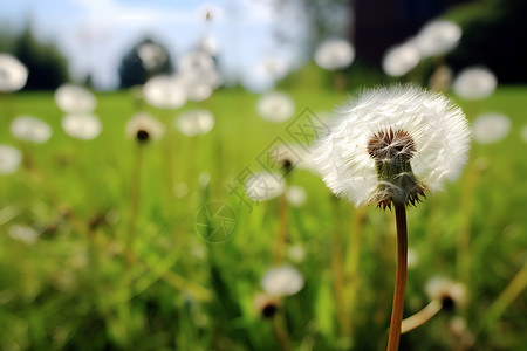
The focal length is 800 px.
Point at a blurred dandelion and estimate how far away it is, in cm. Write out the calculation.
Position in the image: (474, 83)
Edge pixels: (453, 85), (497, 81)
Apparent size = √((497 − 453)² + (85 − 81)²) = 44 px
Actual size ≈ 4.5 cm
Depth = focal length × actual size / apparent size = 800 × 4.5 / 44 = 81.8 cm
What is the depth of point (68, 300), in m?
0.82
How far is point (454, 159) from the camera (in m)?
0.41
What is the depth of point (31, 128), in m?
0.85
